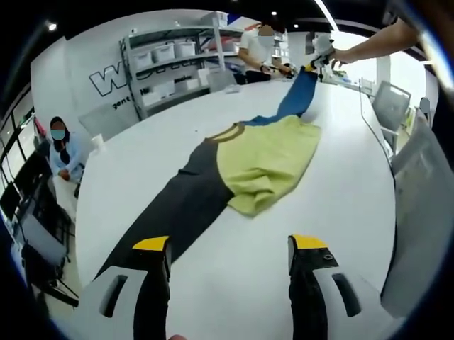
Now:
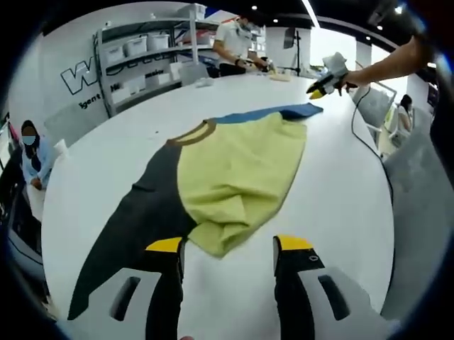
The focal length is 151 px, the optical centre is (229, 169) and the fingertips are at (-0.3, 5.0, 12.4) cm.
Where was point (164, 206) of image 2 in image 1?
[209, 183]
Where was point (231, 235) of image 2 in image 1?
[261, 198]
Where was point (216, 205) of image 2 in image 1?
[249, 181]
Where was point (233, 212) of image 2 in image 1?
[262, 183]
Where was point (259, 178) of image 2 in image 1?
[281, 164]
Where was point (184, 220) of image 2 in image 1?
[224, 192]
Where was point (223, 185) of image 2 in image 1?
[254, 168]
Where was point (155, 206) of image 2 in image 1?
[201, 184]
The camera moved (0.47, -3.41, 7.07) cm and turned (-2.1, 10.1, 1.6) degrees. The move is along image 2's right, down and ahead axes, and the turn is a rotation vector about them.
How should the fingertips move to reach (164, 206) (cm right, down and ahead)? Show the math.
Same point in image 1: (209, 183)
Lens distortion: too large to triangulate
Estimated depth ≈ 18.7 cm
Right of the camera ≈ -8.8 cm
Down from the camera ≈ 5.0 cm
Offset = (right, down, depth) - fingertips = (-8.8, 5.0, 18.7) - (-0.3, 5.0, 12.4) = (-8.5, 0.0, 6.3) cm
Would the fingertips close on that exact spot? no
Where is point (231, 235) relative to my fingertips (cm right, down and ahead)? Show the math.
Same point in image 1: (261, 198)
Lens distortion: small
Corrected for the turn = (261, 198) rotated by (2.1, -10.1, -1.6) degrees = (234, 191)
Shift in y = 191 - 235 = -44 px
Pixels from centre = 191 - 169 = 22 px
Depth = (focal length * move down - pixels from centre * move ahead) / shift = (151 * (-3.41) - 22 * 7.07) / (-44) = (-514.91 - 155.54) / (-44) = -670.45 / (-44) = 15.2 cm
Right of the camera ≈ 0.2 cm
Down from the camera ≈ 7.1 cm
Offset = (right, down, depth) - fingertips = (0.2, 7.1, 15.2) - (-0.3, 5.0, 12.4) = (0.5, 2.1, 2.8) cm
Would the fingertips close on that exact spot? no
